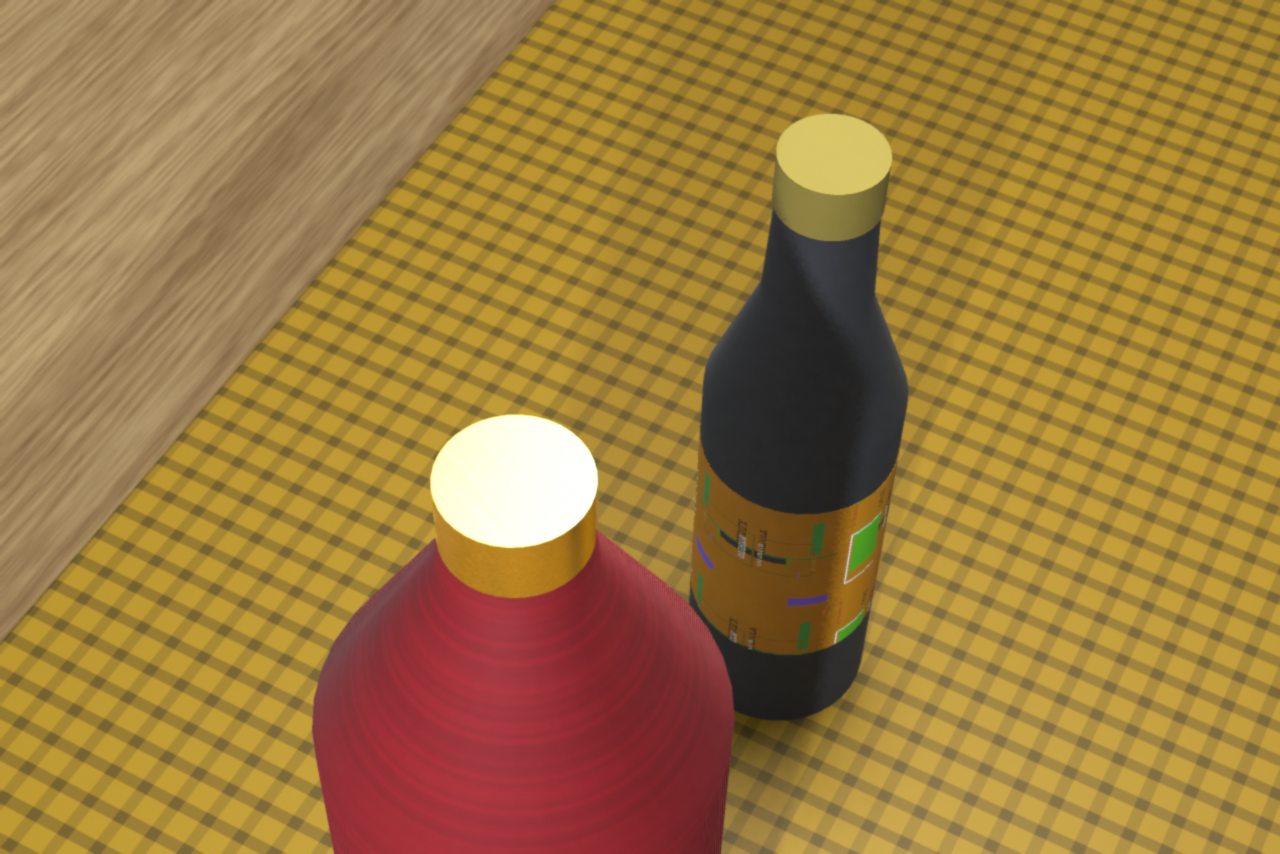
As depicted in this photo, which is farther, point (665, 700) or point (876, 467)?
point (876, 467)

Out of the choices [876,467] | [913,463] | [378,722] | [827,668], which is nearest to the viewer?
[378,722]

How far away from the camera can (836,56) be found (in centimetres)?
93.1

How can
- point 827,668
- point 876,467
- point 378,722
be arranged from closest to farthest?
point 378,722 < point 876,467 < point 827,668

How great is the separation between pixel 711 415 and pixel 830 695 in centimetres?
13.8

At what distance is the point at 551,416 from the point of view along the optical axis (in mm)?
803

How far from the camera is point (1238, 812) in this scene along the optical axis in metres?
0.704

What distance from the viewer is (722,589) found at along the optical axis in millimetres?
678

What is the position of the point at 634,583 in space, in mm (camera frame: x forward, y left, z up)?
(426, 1, -31)

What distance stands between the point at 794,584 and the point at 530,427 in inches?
10.77

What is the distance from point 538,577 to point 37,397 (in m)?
1.408

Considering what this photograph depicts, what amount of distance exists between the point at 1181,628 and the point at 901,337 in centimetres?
15.8

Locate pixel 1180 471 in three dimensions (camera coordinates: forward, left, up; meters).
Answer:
(0.792, -0.197, -0.016)

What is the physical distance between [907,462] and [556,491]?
417 millimetres

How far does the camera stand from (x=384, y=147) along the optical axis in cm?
190.7

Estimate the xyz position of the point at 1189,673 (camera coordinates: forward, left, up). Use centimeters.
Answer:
(73.8, -18.7, -8.4)

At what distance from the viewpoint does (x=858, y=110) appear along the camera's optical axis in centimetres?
91.0

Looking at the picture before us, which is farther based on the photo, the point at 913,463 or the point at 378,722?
the point at 913,463

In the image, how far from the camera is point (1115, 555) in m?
0.768

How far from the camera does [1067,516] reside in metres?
0.778

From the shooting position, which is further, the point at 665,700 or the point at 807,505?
the point at 807,505

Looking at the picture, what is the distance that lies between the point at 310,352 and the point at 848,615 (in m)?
0.249

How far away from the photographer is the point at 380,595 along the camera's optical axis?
1.450 ft
